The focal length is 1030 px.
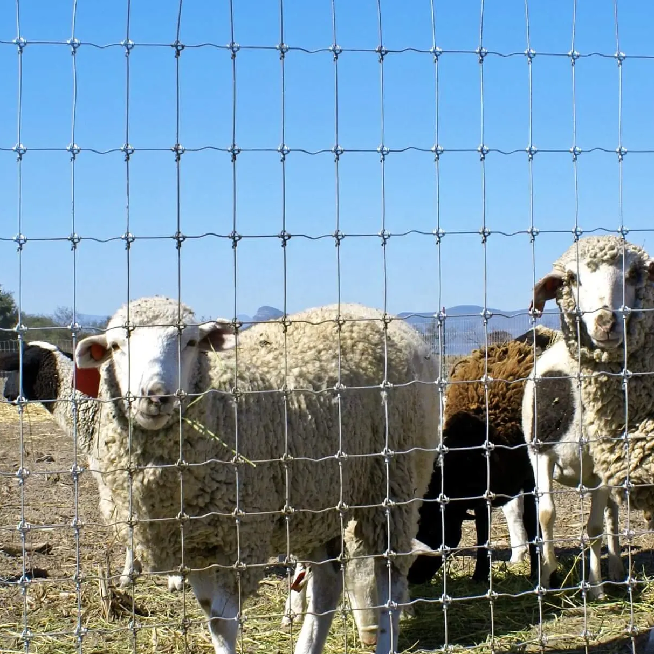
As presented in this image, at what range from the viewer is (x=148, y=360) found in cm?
418

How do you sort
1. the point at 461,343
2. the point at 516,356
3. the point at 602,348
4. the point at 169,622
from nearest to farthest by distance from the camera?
the point at 602,348
the point at 169,622
the point at 516,356
the point at 461,343

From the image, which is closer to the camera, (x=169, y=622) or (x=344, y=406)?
(x=344, y=406)

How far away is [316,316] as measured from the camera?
6.24 meters

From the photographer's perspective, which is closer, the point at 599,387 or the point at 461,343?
the point at 599,387

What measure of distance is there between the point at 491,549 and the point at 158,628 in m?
3.18

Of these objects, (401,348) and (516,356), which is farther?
(516,356)

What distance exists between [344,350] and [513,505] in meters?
3.63

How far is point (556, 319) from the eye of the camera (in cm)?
566

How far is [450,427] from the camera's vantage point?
8631 millimetres

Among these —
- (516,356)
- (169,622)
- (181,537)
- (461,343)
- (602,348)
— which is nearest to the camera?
(181,537)

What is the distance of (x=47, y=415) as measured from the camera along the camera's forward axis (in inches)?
783

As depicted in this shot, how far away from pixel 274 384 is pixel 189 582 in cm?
112

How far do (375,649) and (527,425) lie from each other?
301 cm

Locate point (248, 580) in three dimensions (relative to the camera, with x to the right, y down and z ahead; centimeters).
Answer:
(-35, 115, 465)

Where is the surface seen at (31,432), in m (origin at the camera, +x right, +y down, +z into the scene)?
(-5.07, 1.82, 17.82)

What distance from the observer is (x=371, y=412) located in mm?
5599

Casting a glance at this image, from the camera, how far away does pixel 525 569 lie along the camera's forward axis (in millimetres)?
8258

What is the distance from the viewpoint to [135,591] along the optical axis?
7.35 metres

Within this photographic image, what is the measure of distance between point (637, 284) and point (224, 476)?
2.46 meters

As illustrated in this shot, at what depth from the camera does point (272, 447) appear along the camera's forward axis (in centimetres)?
493

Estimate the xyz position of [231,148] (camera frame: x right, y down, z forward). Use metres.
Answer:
(-0.36, -0.68, 3.93)

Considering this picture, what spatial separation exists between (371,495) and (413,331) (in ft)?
4.15
